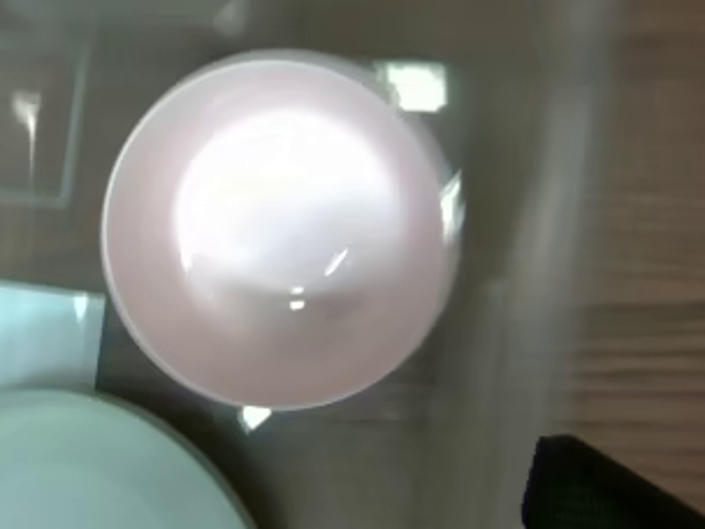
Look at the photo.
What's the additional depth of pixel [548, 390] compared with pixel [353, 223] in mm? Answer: Depth difference is 68 mm.
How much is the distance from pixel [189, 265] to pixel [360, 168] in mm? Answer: That's roughly 67 mm.
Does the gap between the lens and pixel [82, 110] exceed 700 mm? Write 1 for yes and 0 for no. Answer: 0
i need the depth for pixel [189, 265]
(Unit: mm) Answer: About 257 mm.
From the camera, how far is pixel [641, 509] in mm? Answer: I'd say 80 mm.
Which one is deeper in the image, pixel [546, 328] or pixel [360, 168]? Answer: The farther one is pixel [546, 328].
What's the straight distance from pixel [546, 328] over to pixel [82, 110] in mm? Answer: About 220 mm apart.
